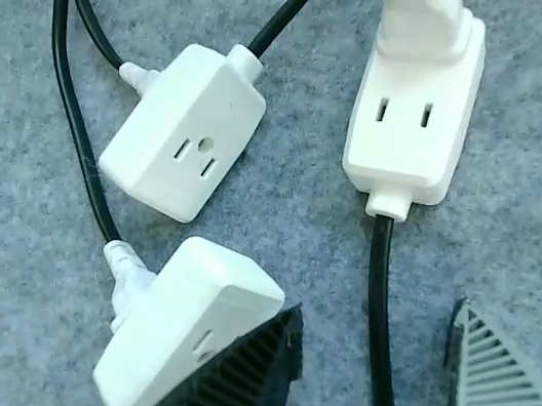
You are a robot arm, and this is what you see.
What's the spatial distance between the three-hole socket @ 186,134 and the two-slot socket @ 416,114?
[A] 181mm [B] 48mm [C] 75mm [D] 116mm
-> C
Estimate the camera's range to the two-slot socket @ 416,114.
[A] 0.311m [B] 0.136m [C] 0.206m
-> B
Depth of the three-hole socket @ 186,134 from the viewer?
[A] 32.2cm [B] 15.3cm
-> B
